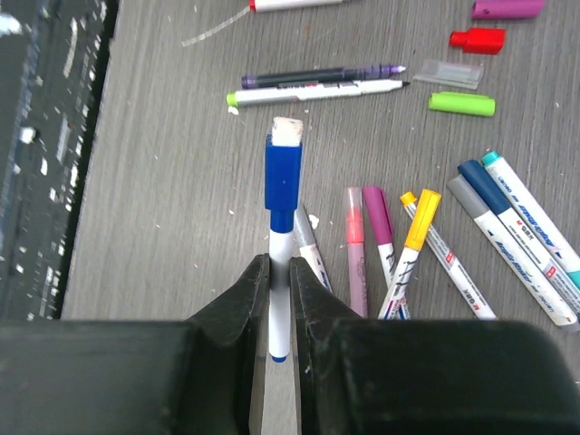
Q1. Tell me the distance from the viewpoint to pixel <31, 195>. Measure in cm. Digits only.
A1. 30

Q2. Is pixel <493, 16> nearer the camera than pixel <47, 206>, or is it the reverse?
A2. pixel <493, 16>

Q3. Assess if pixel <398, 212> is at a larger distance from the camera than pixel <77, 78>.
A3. nope

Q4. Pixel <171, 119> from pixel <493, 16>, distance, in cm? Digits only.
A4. 25

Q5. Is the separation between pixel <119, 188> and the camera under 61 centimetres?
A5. yep

